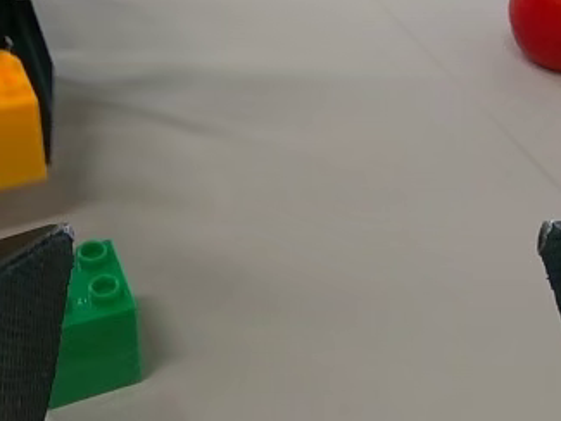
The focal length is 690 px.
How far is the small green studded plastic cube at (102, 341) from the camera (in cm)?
22.8
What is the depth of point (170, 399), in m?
0.23
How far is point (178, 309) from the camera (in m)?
0.26
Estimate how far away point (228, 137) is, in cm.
34.1
